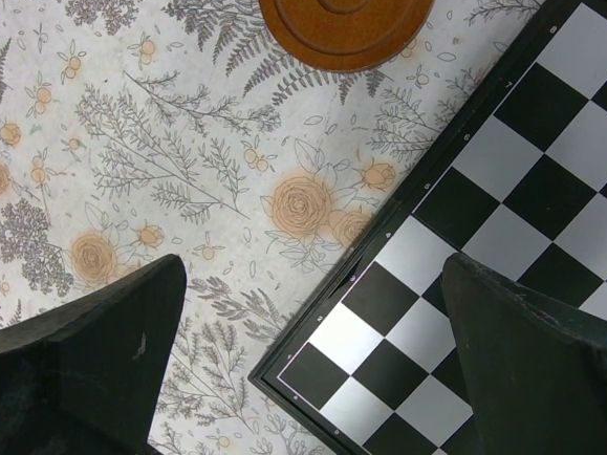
**my fingertips and the black-and-white chessboard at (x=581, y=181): how far apart?
A) 68 mm
B) 179 mm
C) 291 mm
D) 110 mm**
B) 179 mm

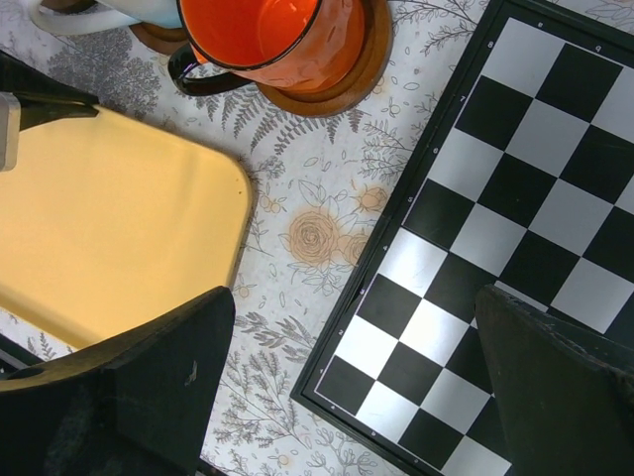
**my fingertips and the chessboard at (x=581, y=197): how far apart?
A) 179 mm
B) 82 mm
C) 17 mm
D) 37 mm**
A) 179 mm

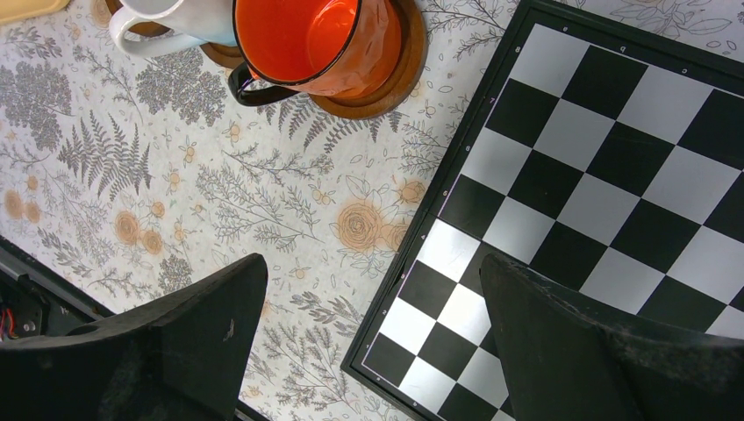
**my fingertips and the chessboard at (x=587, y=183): how far apart?
A) 111 mm
B) 170 mm**
B) 170 mm

